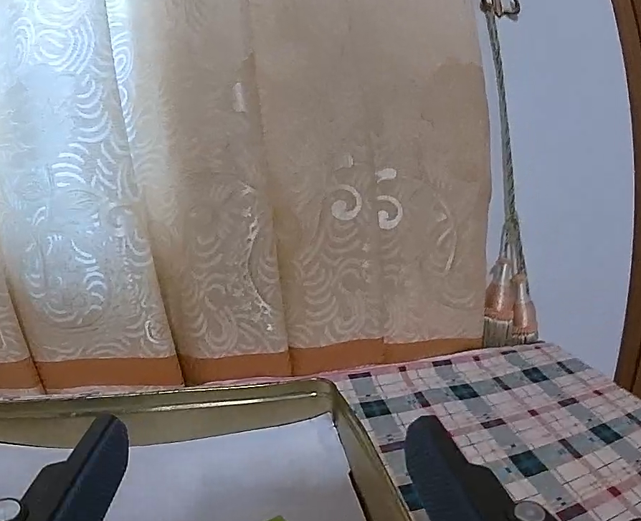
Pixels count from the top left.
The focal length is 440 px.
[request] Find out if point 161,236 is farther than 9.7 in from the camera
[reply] yes
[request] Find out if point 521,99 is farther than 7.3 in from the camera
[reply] yes
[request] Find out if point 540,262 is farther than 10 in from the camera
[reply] yes
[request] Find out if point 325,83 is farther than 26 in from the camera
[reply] no
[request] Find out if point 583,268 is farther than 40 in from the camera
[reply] no
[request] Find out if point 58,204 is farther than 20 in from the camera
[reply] no
